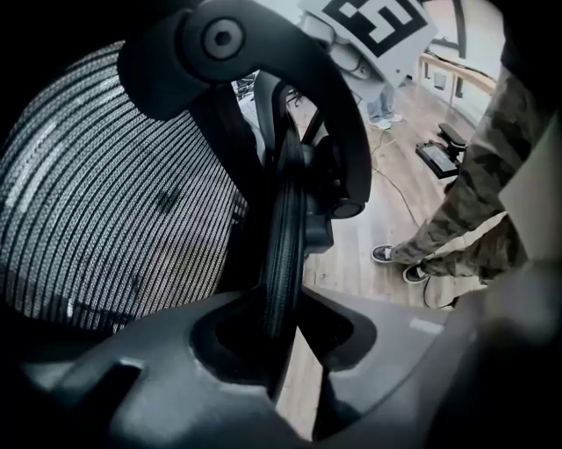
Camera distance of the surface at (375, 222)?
Maybe 32.1 in.

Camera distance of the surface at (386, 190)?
Maybe 33.4 in.

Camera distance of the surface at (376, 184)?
Maybe 35.7 in.

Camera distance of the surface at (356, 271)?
Maybe 29.9 in.

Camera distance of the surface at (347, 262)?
Maybe 31.8 in.

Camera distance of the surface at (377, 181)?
Maybe 35.9 in.

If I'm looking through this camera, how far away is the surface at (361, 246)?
It's 31.6 in away.

